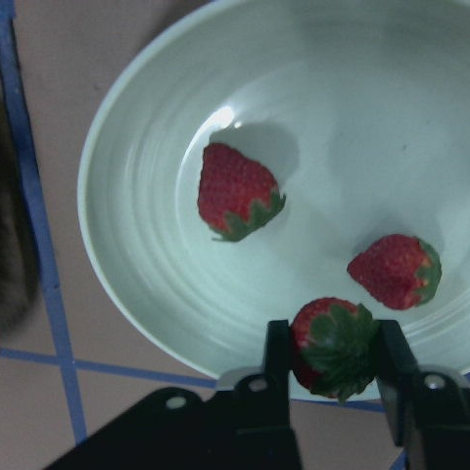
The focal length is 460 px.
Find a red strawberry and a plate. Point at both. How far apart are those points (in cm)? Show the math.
Red strawberry: at (240, 200), depth: about 16.0 cm
Plate: at (427, 119), depth: about 16.4 cm
Difference in the image plane: about 7.2 cm
Depth difference = 16.4 - 16.0 = 0.4 cm
Straight-line distance = sqrt(difference in the image plane^2 + depth difference^2) = sqrt(7.2^2 + 0.4^2) = 7.2 cm
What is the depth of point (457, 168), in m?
0.176
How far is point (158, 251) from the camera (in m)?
0.197
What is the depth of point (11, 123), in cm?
17.7
